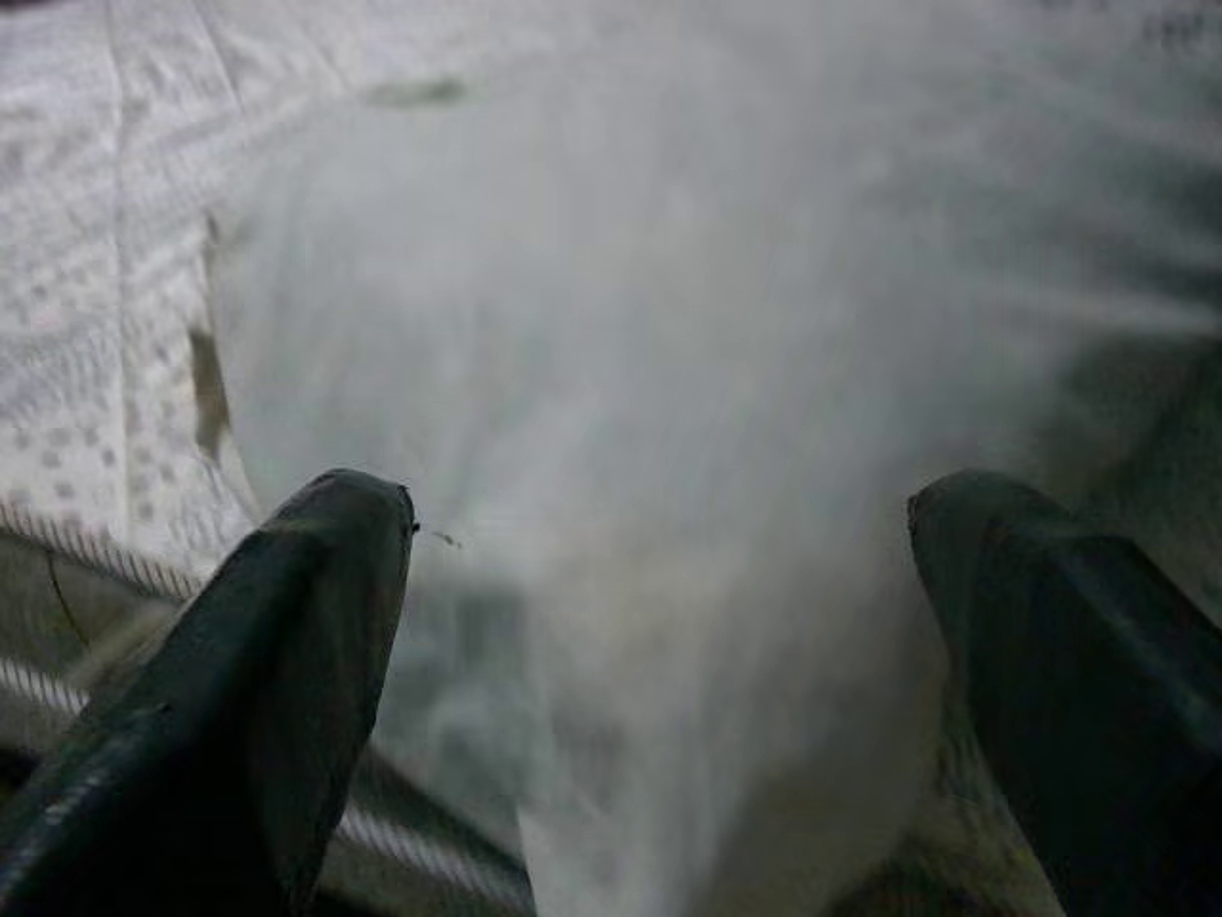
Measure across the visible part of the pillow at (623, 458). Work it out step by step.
Physical size ≈ 27.0 cm
Opposite edges: (241, 458), (1117, 458)
Size in pixels = 1117 - 241 = 876 px
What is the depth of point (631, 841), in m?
0.153
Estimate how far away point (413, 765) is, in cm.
22.6
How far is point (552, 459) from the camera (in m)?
0.179
